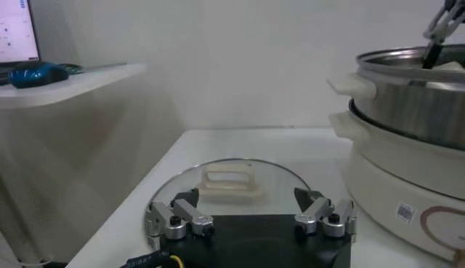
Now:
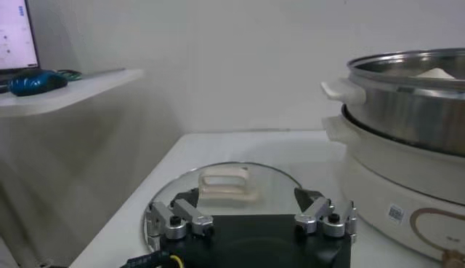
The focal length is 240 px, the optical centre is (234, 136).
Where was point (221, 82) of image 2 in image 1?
[224, 78]
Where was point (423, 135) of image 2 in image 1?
[437, 130]
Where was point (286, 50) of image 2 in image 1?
[291, 46]
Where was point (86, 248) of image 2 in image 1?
[86, 244]
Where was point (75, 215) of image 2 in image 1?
[75, 210]
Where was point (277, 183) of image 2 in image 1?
[281, 180]
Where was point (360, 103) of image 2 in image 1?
[370, 97]
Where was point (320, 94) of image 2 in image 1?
[324, 90]
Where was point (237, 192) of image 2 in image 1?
[240, 189]
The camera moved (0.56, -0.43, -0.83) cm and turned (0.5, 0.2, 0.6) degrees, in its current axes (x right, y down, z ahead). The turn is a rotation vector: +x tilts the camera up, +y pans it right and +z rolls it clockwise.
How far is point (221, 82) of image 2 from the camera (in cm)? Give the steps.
Match in image 1: (224, 78)
Lens distortion: small
With the camera's turn undone = (224, 78) rotated by (-0.5, -0.2, -0.6) degrees = (223, 80)
Parallax in x = 223 - 221 = 2 px, too small to triangulate
Depth ≈ 67.7 cm
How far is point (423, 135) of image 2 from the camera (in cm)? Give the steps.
Match in image 1: (437, 130)
Lens distortion: small
With the camera's turn undone = (437, 130) rotated by (-0.5, -0.2, -0.6) degrees = (435, 130)
Parallax in x = 435 - 423 = 12 px
Pixels from centre = 435 - 234 = 201 px
Depth = (focal length × move right - pixels from centre × move ahead) / parallax = (240 × 0.56 - 201 × (-0.83)) / 12 = (134.4 - (-166.83)) / 12 = 301.23 / 12 = 25.1 cm
